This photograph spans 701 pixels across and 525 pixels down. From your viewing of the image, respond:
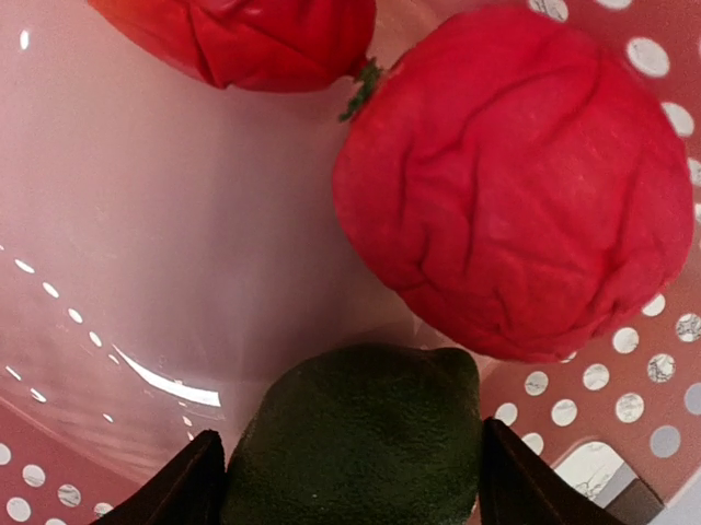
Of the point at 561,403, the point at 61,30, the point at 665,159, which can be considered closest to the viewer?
the point at 665,159

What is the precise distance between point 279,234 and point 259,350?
0.04 meters

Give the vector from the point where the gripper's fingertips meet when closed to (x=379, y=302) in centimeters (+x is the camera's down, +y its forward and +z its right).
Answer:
(-3.9, 1.7, 1.0)

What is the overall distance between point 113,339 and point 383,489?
8.8cm

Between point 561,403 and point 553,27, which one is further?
point 561,403

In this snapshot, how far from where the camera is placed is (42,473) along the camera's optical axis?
0.296ft

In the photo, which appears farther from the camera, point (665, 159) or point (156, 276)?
point (156, 276)

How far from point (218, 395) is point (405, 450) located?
0.07 m

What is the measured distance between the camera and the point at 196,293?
0.10 m

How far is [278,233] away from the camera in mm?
98

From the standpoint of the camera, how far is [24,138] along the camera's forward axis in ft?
0.24

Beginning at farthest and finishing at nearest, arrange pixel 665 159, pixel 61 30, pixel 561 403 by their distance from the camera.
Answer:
pixel 561 403 → pixel 61 30 → pixel 665 159

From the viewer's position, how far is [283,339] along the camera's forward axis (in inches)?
4.31

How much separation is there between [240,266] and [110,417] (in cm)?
7.7

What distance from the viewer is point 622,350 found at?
9.1 centimetres

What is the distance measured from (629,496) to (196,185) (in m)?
0.14

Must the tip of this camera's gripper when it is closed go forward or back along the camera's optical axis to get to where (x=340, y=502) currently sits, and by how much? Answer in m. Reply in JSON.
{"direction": "back", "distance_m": 0.028}

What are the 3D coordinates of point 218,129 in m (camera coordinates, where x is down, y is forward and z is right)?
(-0.032, 0.086, -0.030)

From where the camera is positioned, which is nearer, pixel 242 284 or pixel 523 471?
pixel 523 471

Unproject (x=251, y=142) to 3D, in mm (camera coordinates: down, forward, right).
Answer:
(-29, 89, -22)

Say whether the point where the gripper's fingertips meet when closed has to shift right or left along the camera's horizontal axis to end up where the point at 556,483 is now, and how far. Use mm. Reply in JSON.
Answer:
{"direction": "right", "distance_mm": 44}

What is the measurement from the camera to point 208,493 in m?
0.08

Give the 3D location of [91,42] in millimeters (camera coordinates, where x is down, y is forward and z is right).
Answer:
(-55, 70, -63)

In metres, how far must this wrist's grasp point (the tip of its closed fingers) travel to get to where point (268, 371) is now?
0.04

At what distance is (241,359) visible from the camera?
0.11 meters

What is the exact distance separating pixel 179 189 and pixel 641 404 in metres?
0.14

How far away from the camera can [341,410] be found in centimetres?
7.7
